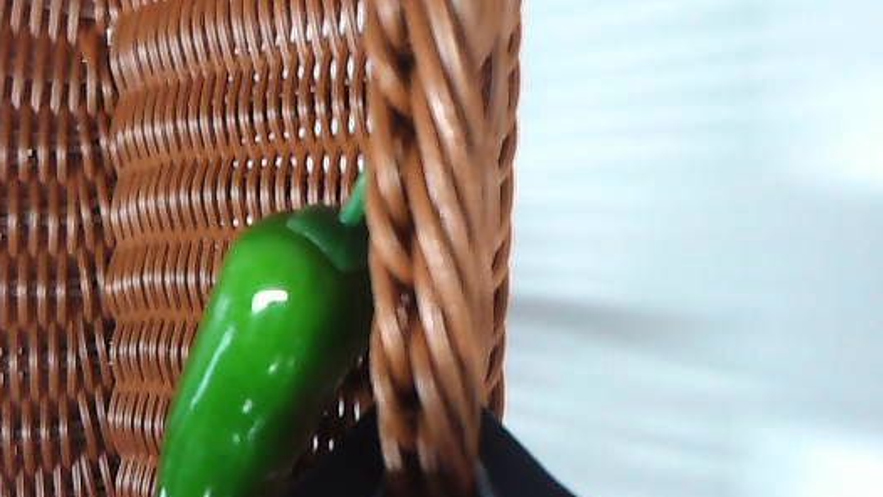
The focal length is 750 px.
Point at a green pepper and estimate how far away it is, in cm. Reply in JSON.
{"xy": [254, 376], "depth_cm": 14.1}
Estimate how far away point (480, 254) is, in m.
0.10
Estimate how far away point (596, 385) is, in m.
0.26
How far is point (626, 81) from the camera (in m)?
0.27
